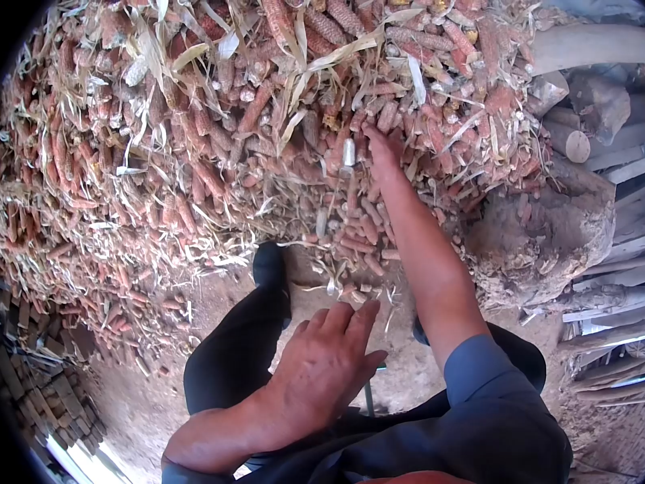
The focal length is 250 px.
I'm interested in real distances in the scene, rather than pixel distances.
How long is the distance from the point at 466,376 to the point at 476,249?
19.60 inches

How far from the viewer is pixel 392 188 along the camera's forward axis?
42.3 centimetres

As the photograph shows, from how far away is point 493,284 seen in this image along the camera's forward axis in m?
0.61

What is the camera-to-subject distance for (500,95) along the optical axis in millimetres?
305

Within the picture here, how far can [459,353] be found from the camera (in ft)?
0.75

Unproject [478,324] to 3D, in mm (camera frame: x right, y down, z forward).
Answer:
(190, 103, 248)

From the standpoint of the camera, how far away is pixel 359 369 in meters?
0.21

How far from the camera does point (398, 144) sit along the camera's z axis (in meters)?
0.46

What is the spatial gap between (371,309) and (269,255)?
512 millimetres

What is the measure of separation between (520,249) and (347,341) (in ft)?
1.68

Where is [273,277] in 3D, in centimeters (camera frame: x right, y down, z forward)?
(-14.3, 10.2, 71.0)

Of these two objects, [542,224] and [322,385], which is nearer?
[322,385]

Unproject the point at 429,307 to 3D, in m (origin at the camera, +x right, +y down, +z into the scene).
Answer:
(0.147, 0.091, 0.315)

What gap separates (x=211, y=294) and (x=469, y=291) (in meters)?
0.75

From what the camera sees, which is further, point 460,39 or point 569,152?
point 569,152

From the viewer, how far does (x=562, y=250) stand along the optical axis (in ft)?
1.34

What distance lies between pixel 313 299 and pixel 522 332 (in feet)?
3.00

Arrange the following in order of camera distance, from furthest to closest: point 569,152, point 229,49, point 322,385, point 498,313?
point 498,313 → point 569,152 → point 229,49 → point 322,385

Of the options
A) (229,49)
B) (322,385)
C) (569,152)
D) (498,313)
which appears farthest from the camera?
(498,313)

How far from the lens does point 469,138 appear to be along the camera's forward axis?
1.445ft

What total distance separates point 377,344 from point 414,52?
81.3 centimetres

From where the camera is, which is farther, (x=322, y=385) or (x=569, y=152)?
(x=569, y=152)

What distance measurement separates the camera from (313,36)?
248 mm
